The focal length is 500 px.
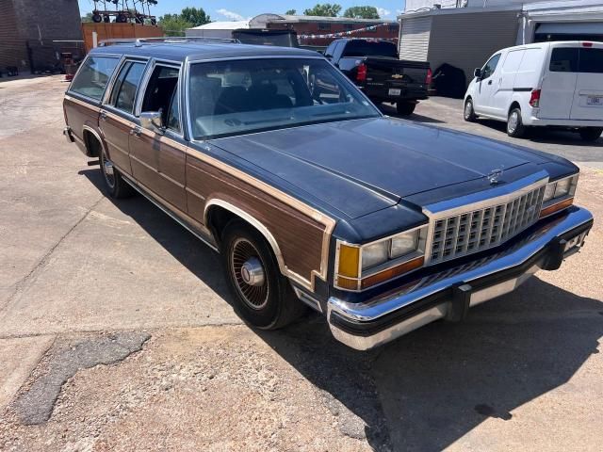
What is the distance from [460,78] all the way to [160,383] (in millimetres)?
18511

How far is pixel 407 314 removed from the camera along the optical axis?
2.47 metres

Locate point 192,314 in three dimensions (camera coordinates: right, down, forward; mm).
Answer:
(-788, 638, 3615)

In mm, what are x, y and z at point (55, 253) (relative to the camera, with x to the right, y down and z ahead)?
(-2255, 254, 4570)

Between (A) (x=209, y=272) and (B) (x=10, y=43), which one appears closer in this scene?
(A) (x=209, y=272)

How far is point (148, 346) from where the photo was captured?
324 cm

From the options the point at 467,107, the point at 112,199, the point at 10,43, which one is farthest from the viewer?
the point at 10,43

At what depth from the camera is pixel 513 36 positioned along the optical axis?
18.0m

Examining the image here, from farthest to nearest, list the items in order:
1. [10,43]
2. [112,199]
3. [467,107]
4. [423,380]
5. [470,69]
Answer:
[10,43], [470,69], [467,107], [112,199], [423,380]

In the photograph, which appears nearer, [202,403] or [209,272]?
[202,403]

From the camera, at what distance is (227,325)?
11.4 feet

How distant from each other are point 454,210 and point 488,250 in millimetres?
489

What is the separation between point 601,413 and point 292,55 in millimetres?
3438

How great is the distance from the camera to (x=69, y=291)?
12.8ft

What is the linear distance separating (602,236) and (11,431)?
519cm

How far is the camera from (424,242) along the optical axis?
2568mm

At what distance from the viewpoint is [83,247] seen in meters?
4.72

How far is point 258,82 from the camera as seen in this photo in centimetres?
397

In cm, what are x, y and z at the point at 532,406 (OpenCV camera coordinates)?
(126, 98, 272)

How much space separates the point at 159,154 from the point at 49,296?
138 centimetres

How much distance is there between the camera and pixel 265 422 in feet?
8.55

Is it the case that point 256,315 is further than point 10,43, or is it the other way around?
point 10,43

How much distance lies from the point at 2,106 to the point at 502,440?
49.8ft
